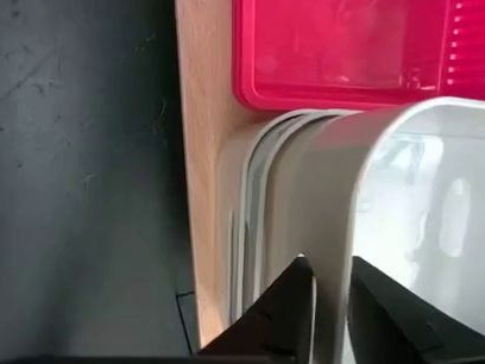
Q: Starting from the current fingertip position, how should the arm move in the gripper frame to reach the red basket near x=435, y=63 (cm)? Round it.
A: 8 right / 6 up / 18 forward
